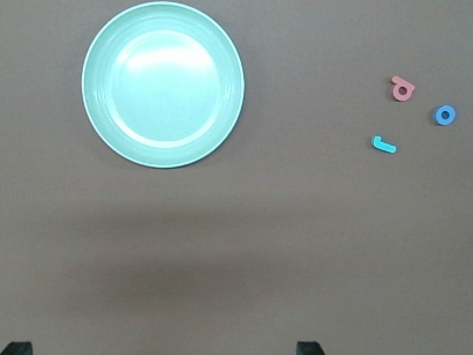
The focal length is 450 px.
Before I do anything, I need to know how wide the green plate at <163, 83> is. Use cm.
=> About 19.8 cm across.
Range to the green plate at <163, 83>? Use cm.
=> It's about 56.1 cm away.
